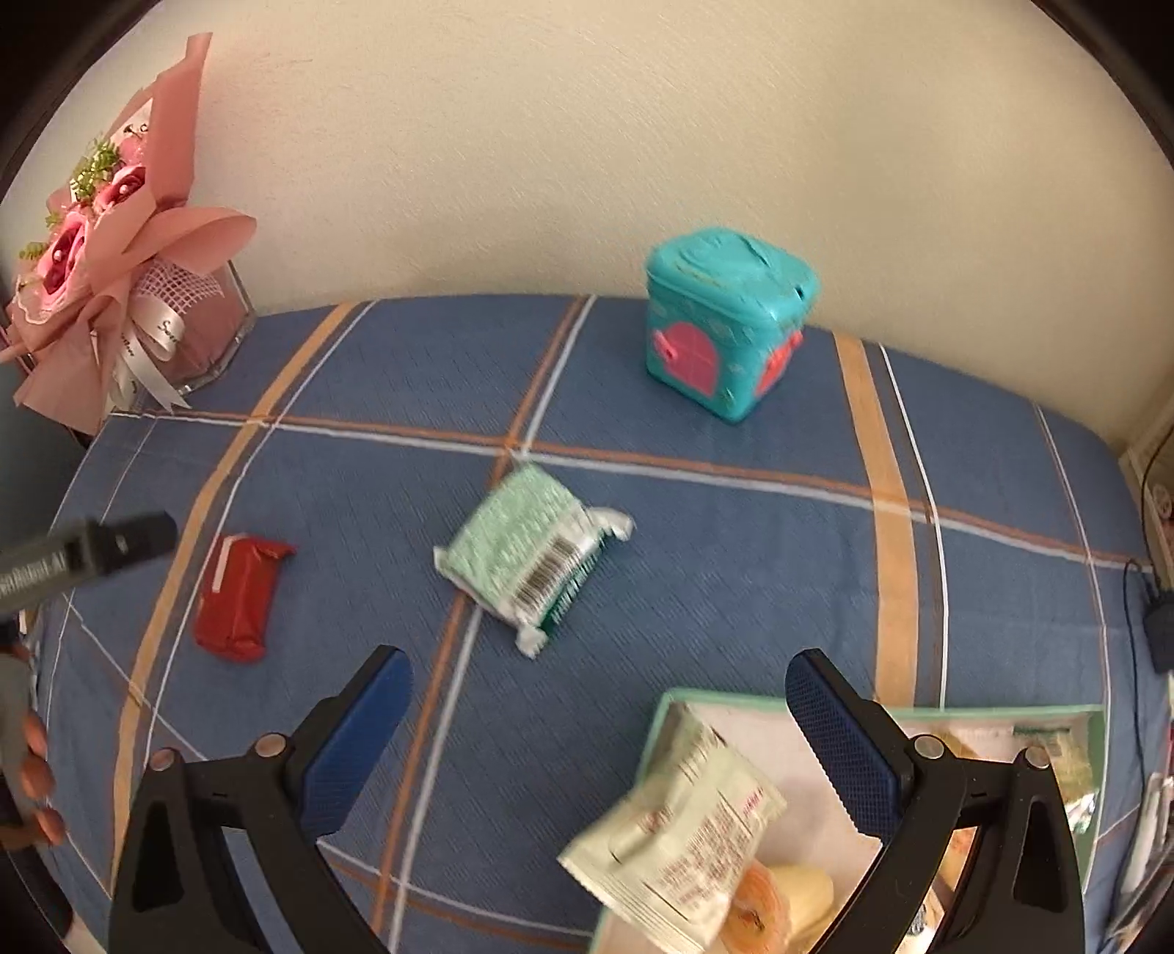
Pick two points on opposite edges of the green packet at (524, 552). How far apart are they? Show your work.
Physical span ≈ 6.0 cm
Endpoints: (482, 606), (571, 493)
Span in the image = √((571 − 482)² + (606 − 493)²) = 144 px
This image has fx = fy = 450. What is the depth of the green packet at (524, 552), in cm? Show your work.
Depth = focal length × physical span / span in the image = 450 × 6.0 / 144 = 18.8 cm
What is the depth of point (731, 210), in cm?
26.8
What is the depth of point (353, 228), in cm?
31.3
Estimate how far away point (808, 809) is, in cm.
14.5
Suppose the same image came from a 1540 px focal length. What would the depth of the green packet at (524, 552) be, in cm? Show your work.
Depth = focal length × physical span / span in the image = 1540 × 6.0 / 144 = 64.2 cm
